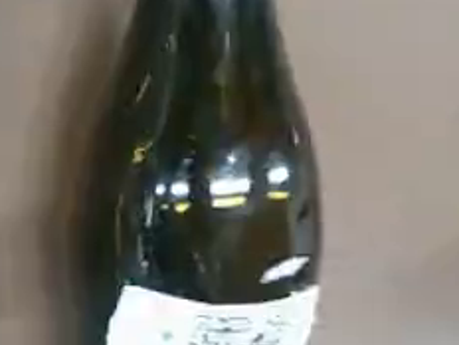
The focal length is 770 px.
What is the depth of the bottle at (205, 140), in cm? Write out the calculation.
Actual span ≈ 6.7 cm
Opposite edges: (95, 140), (309, 140)
Span in pixels = 309 - 95 = 214 px
Distance = focal length · actual span / span in pixels = 770 · 6.7 / 214 = 24.1 cm
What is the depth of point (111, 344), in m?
0.249
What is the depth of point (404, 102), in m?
0.349
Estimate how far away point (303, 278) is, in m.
0.242
